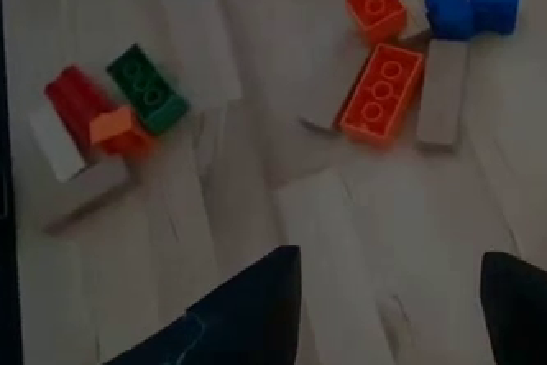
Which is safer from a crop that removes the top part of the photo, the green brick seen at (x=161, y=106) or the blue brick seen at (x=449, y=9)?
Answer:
the green brick
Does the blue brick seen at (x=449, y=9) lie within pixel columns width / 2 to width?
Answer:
yes
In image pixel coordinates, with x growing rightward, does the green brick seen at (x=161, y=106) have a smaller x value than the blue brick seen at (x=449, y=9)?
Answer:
yes
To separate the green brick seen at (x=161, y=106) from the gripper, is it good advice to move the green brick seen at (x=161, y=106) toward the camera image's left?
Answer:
yes
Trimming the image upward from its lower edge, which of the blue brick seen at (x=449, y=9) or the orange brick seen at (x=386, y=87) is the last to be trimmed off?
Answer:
the blue brick
